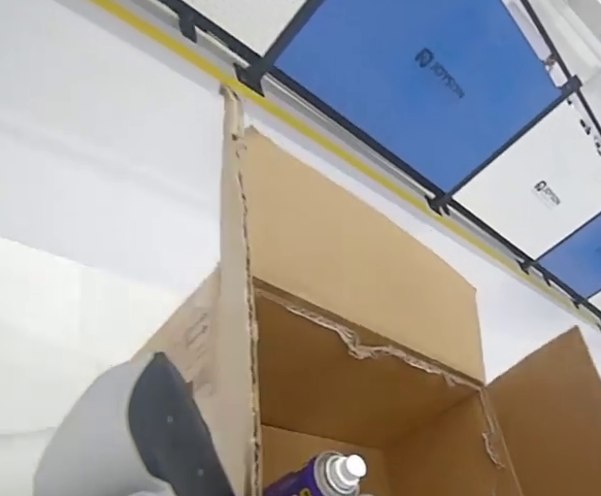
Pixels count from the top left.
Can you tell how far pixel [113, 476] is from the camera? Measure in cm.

8.0

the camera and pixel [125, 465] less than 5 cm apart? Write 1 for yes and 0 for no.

0

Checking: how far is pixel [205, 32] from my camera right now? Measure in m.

2.439

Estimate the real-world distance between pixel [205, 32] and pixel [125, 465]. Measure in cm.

255.6

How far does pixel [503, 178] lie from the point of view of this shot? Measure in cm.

315.0

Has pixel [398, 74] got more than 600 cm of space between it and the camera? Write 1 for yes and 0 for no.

0

